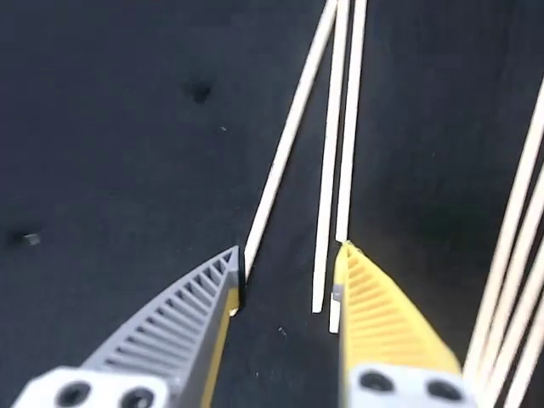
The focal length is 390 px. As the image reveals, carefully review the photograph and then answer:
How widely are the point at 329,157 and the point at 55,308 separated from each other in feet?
0.623

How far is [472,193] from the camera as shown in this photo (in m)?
0.194

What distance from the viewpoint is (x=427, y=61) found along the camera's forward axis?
20.4cm

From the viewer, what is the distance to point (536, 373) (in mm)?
174

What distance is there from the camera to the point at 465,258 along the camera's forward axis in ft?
0.628

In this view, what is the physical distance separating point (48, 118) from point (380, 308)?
245mm

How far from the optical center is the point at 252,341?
204mm

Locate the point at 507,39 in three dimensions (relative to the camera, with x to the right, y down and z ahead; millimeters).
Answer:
(125, -81, 196)

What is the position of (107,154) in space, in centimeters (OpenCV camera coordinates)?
(-9.5, -2.7, 23.8)

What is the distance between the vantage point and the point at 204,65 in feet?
0.755

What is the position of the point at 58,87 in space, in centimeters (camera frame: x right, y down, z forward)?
(-13.5, -7.4, 25.6)

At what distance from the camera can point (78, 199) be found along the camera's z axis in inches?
9.61

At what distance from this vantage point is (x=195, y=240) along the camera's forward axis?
0.222 metres

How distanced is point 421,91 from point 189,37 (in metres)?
0.136

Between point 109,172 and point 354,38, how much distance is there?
0.533ft

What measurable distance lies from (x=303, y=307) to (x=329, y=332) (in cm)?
1.8

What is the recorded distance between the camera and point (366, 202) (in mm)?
203

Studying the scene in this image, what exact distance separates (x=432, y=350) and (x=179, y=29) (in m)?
0.220
